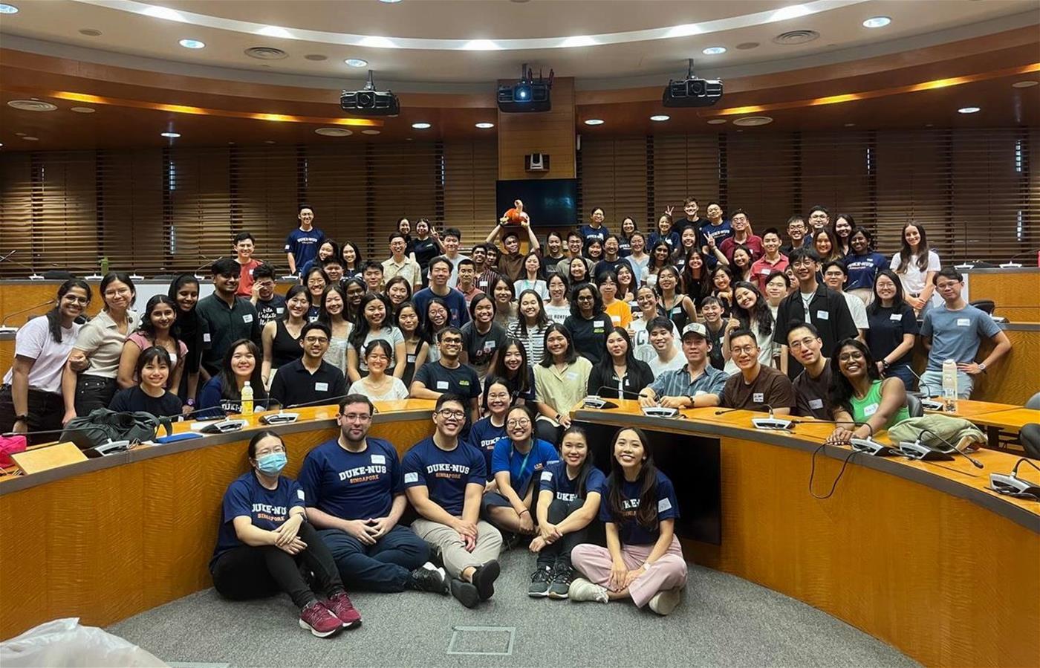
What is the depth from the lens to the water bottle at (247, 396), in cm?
405.1
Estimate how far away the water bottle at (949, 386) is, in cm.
409.4
